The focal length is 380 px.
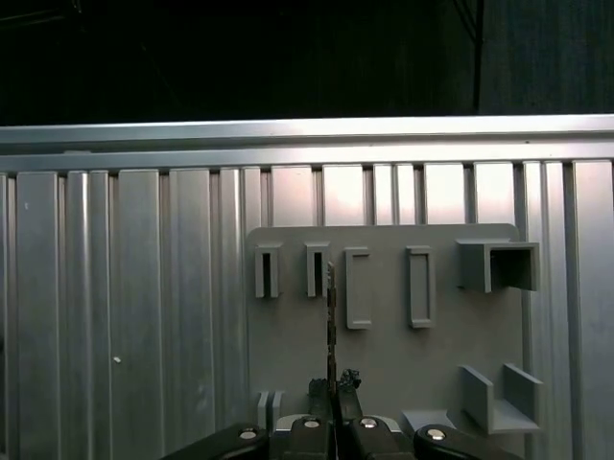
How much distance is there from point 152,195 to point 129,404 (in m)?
0.16

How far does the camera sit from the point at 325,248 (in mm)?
265

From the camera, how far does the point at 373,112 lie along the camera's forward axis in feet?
3.61

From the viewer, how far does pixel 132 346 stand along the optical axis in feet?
0.95

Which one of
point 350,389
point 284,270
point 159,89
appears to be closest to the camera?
point 350,389

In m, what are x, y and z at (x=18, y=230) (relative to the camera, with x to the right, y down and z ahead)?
(-0.220, -0.004, 0.288)

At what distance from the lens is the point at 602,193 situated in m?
0.30

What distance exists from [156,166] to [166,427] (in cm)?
20.1

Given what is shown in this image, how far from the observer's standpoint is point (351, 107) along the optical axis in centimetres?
109.9

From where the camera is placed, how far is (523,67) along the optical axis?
1.13 metres

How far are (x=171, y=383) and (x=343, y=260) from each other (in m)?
0.16

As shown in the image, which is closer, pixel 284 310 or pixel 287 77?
pixel 284 310

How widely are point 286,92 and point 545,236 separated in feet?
3.07

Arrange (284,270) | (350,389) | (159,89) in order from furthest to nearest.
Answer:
(159,89) > (284,270) > (350,389)

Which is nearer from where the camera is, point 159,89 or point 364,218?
point 364,218

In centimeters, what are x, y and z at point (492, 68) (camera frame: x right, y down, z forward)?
(55.8, -49.7, 112.3)

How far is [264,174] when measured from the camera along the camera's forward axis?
29.5cm

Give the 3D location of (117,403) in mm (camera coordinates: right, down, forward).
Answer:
(-145, 130, 289)

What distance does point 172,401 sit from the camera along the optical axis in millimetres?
290

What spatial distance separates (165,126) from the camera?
0.953ft

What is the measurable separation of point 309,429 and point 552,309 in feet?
0.87
